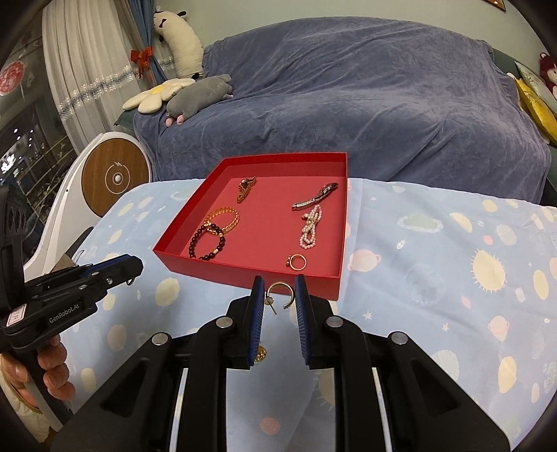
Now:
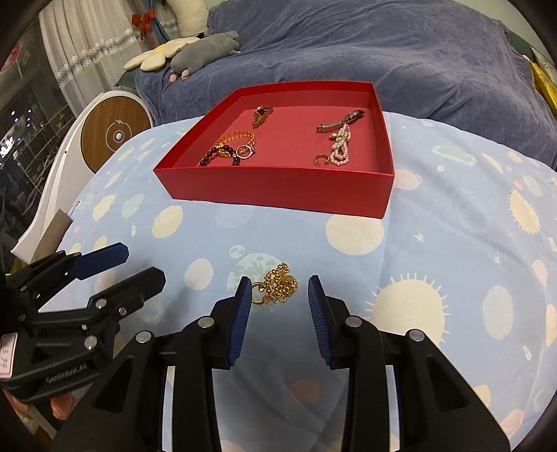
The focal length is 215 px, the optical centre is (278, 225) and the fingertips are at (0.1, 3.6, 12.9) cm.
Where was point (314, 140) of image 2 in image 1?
[289, 219]
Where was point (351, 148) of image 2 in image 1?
[319, 230]
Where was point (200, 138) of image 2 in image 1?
[189, 217]
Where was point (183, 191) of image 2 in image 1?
[178, 269]
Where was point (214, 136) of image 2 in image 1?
[203, 212]
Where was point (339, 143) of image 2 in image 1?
[308, 227]
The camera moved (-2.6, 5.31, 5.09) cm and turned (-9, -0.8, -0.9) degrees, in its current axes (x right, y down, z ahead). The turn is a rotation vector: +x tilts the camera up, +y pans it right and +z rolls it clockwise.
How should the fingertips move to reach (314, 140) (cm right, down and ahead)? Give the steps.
Match in image 1: (289, 219)
Lens distortion: too large to triangulate
Depth ~ 26.1 cm
Right of the camera ~ 4.7 cm
Down from the camera ~ -11.1 cm
Offset = (right, down, depth) - fingertips = (4.7, -11.1, 26.1) - (0.1, 3.6, 12.9) = (4.6, -14.7, 13.2) cm
Would closing now pinch that exact spot? no
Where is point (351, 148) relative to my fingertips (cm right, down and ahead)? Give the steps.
Match in image 1: (319, 230)
Lens distortion: too large to triangulate
Depth ~ 23.7 cm
Right of the camera ~ 8.8 cm
Down from the camera ~ -9.3 cm
Offset = (right, down, depth) - fingertips = (8.8, -9.3, 23.7) - (0.1, 3.6, 12.9) = (8.7, -12.9, 10.8) cm
Would closing now pinch that exact spot? no
